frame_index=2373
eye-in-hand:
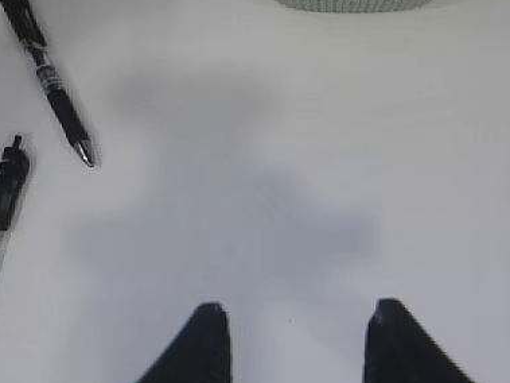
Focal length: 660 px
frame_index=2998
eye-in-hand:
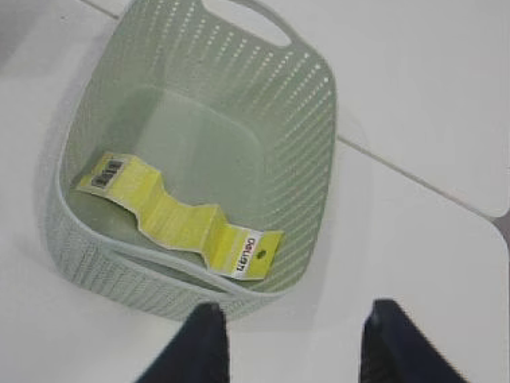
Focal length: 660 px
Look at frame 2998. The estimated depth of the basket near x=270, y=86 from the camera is 0.50 m.
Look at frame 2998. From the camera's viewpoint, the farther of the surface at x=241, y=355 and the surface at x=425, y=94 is the surface at x=425, y=94.
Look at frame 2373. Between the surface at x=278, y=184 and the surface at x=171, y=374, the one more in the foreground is the surface at x=171, y=374.
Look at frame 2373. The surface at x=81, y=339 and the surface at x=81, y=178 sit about 0.09 m from each other.
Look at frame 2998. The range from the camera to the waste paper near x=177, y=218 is 0.45 m.
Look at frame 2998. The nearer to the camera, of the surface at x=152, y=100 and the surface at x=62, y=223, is the surface at x=62, y=223.
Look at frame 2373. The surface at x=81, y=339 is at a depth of 0.38 m.
